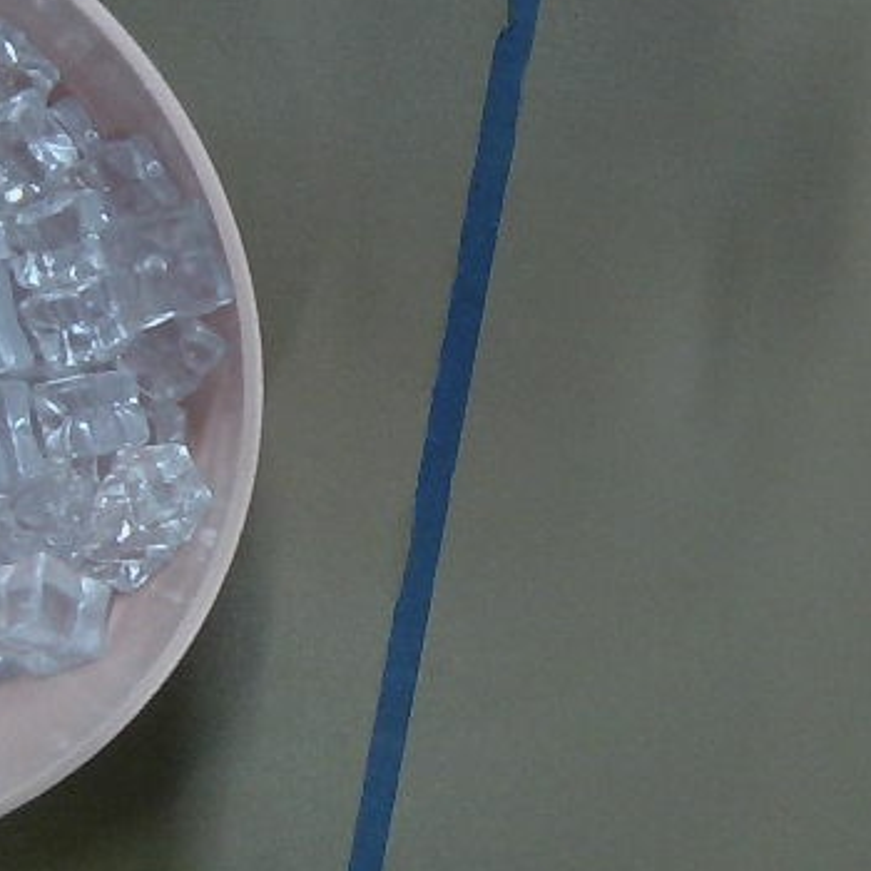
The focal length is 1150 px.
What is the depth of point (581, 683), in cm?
33.8
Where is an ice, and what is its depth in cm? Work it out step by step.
Location: (43, 613)
Endpoints: (30, 673), (51, 555)
Apparent size = √((51 − 30)² + (673 − 555)²) = 120 px
Real size ≈ 3.0 cm
Depth = focal length × real size ÷ apparent size = 1150 × 3.0 ÷ 120 = 28.8 cm
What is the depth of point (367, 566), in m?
0.331
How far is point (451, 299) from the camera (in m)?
0.322
